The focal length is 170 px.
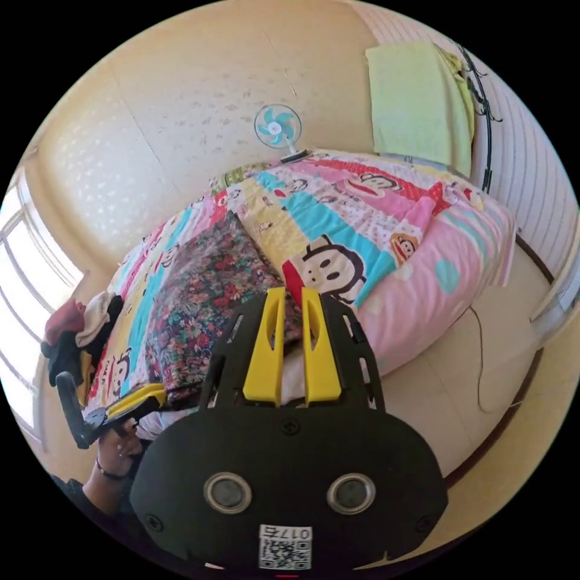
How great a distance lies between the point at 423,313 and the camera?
23.6 centimetres

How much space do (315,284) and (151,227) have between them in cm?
201.0

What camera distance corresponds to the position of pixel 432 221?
29.4cm

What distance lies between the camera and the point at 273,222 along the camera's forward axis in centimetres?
55.1

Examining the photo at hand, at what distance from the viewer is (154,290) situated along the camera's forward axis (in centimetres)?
57.0

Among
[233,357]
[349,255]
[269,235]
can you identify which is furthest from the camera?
[269,235]

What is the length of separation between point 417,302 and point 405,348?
0.080 m

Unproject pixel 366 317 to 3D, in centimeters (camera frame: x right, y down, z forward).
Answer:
(12.0, 3.2, 25.1)

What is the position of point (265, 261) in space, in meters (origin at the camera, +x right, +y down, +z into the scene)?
(-0.057, -0.083, 0.385)

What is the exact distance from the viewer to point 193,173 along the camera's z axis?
117.3cm

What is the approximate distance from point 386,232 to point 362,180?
39.6cm

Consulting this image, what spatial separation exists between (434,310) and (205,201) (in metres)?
1.614

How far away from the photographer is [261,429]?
0.043 metres

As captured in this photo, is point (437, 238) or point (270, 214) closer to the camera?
point (437, 238)

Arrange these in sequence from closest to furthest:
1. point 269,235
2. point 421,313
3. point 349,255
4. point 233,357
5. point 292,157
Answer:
point 233,357, point 421,313, point 349,255, point 269,235, point 292,157

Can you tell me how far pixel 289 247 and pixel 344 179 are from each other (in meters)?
0.465

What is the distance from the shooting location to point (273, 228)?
1.714 feet

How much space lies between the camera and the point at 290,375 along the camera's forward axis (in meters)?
0.243

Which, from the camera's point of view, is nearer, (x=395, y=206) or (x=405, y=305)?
(x=405, y=305)

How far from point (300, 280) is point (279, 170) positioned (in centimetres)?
114.2

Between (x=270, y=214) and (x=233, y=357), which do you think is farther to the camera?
(x=270, y=214)

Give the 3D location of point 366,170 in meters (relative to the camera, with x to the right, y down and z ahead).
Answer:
(0.342, -0.566, 0.593)

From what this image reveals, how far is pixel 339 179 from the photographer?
1.982ft
